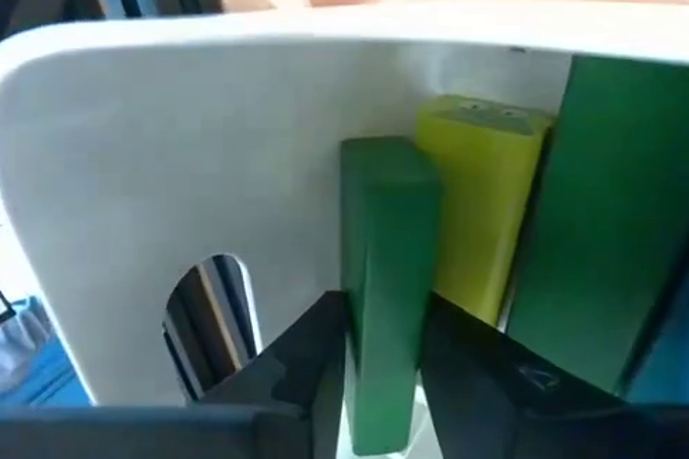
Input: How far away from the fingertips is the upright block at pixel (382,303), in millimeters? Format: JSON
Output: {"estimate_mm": 21}
